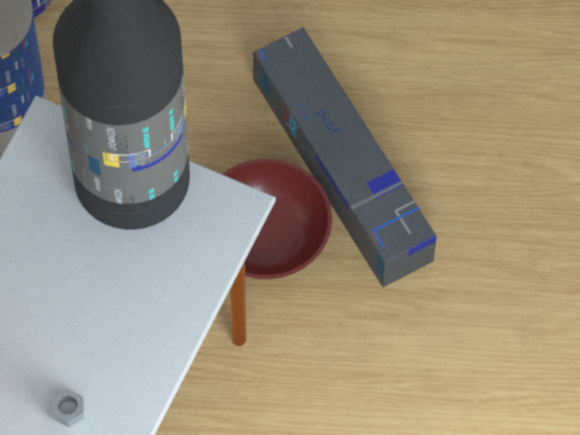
<question>From this vantage point, how far off is the nut near (64,399) (feet)?</question>
<answer>The estimated depth of the nut near (64,399) from the camera is 5.5 ft.</answer>
<question>How far does the box near (344,157) sit from the spot at (69,208) (feet)?</question>
<answer>As the crow flies, the spot at (69,208) to the box near (344,157) is 0.9 ft.</answer>
<question>Work out how far the box near (344,157) is from the camera's viewpoint. [feet]</question>
<answer>In this image, the depth of the box near (344,157) is roughly 6.4 ft.</answer>
<question>What distance is the spot at (402,17) from the camera at (feet)?</question>
<answer>Looking through the camera, the spot at (402,17) is about 6.7 ft away.</answer>
<question>distance from camera to the spot at (370,128) (feet)?</question>
<answer>The depth of the spot at (370,128) is 6.6 ft.</answer>
<question>Can you tell how far the spot at (175,1) is from the camera (feet)?</question>
<answer>The distance between the lens and the spot at (175,1) is 6.7 ft.</answer>
